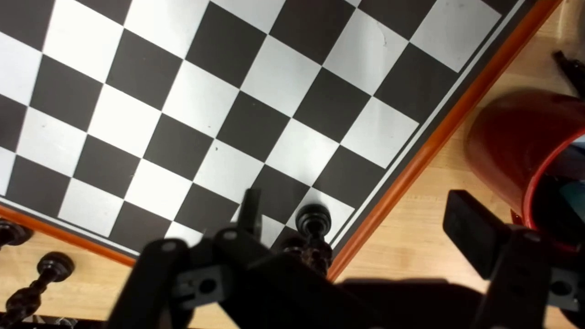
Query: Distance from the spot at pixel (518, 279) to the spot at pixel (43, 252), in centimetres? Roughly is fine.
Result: 36 cm
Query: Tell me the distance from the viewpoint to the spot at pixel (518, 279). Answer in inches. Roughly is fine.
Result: 3 in
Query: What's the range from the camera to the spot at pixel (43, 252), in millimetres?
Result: 301 mm
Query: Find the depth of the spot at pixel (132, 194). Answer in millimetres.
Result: 255 mm
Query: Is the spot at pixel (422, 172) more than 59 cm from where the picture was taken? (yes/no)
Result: No
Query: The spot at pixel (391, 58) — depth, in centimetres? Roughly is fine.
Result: 21 cm
